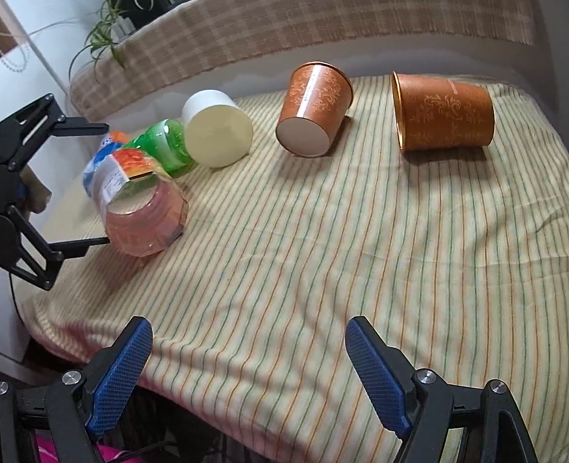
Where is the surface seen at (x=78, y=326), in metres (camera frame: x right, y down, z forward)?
(-0.206, 0.096, 0.215)

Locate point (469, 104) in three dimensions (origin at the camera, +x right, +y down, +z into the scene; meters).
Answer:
(0.148, -0.099, 0.167)

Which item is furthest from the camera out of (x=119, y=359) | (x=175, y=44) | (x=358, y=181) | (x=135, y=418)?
(x=175, y=44)

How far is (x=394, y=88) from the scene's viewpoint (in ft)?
0.709

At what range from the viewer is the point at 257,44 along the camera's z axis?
1.180ft

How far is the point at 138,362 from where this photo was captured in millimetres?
88

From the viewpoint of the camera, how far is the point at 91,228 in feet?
1.090

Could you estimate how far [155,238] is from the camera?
0.233 m

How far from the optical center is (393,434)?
108 millimetres

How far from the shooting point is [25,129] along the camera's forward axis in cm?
15.2

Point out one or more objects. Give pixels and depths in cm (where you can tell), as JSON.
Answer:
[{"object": "orange patterned cup", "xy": [313, 110], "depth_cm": 22.9}, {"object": "blue-labelled bottle", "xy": [104, 150]}, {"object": "green bottle", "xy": [163, 146], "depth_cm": 29.4}, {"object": "white cup", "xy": [216, 128], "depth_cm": 27.2}, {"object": "striped tablecloth", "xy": [344, 236], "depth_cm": 19.9}, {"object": "copper cup", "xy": [443, 110], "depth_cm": 17.6}]

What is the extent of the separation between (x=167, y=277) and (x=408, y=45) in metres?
0.418

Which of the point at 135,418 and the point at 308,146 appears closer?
the point at 308,146

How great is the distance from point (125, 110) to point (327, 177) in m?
0.537

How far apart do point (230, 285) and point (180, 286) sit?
0.154 feet

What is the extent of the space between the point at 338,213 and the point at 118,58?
0.519m

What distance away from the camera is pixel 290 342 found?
16.0 centimetres

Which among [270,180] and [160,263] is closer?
[160,263]
